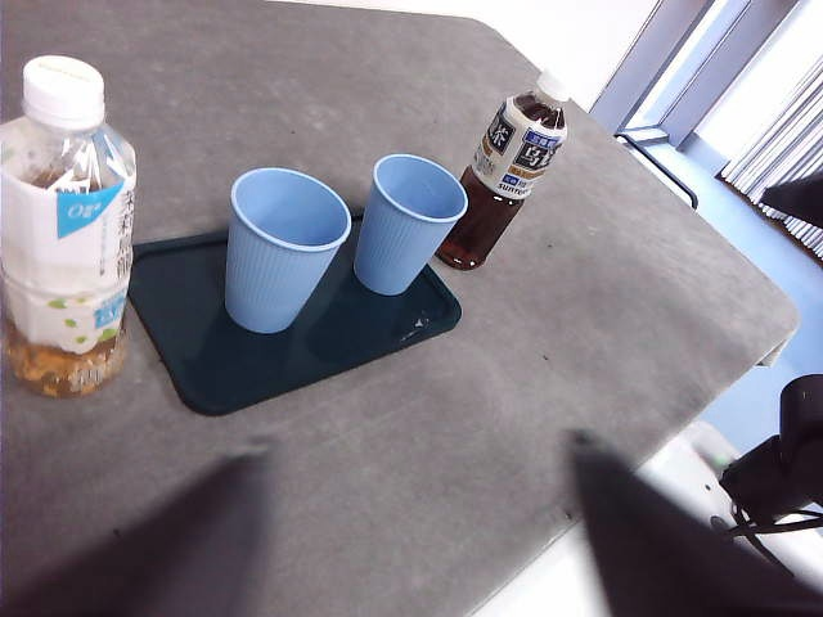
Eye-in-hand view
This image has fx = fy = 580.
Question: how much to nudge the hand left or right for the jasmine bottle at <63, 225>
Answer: Left 16.6 cm

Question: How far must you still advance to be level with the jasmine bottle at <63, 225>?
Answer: Roughly 16.3 cm

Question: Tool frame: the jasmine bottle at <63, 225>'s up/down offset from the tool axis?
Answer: Up 1.2 cm

